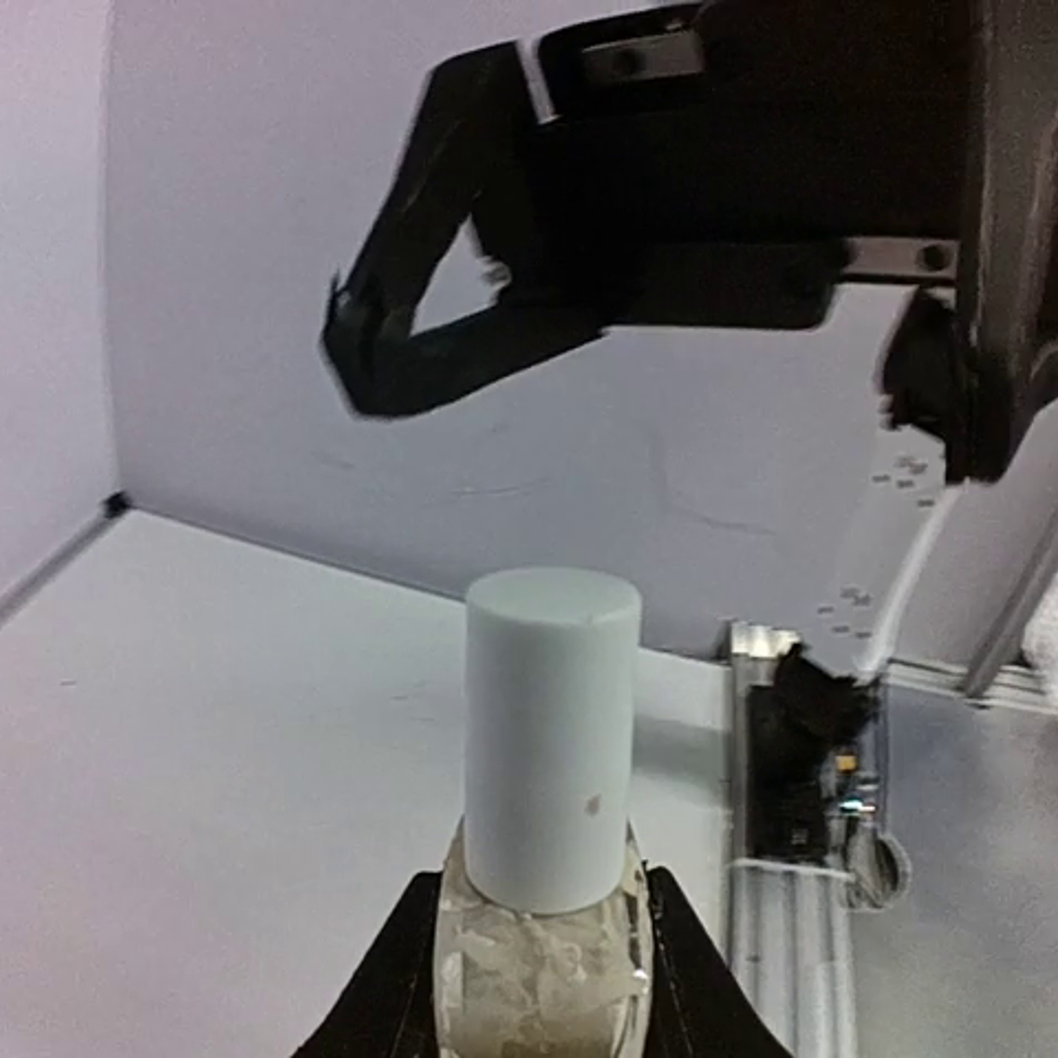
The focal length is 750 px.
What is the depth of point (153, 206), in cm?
66.1
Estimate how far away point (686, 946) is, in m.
0.068
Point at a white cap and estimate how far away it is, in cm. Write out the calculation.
Location: (554, 633)
Edges: (468, 738), (631, 744)
Size in pixels = √((631 - 468)² + (744 - 738)²) = 163 px
True size ≈ 1.5 cm
Depth = focal length · true size / size in pixels = 750 · 1.5 / 163 = 6.9 cm
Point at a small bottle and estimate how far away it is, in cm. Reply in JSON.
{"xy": [545, 937], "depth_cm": 6.5}
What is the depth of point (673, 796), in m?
0.594
